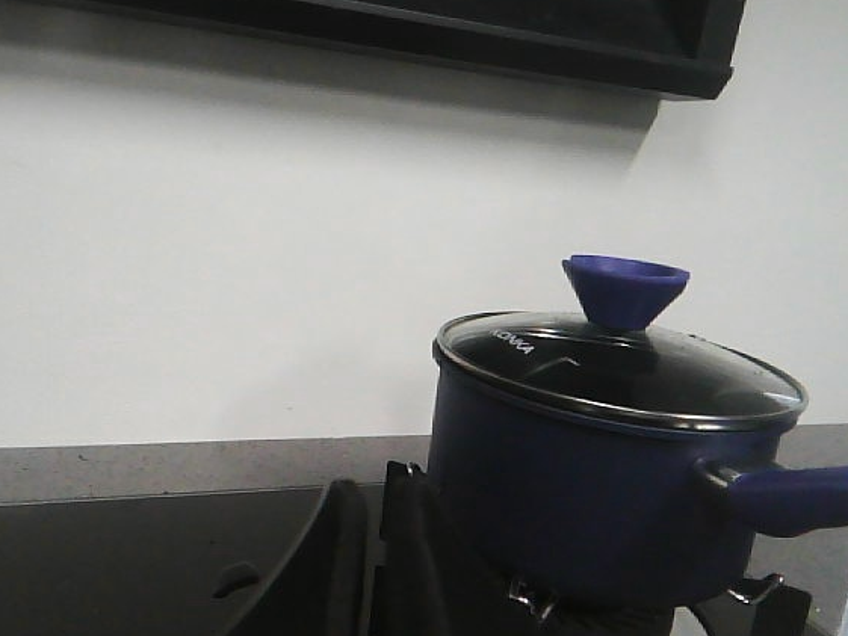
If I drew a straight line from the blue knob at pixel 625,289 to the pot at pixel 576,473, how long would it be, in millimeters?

93

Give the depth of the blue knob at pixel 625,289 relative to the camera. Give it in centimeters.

34.2

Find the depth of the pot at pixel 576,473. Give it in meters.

0.300

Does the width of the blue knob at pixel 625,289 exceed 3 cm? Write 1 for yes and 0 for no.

1

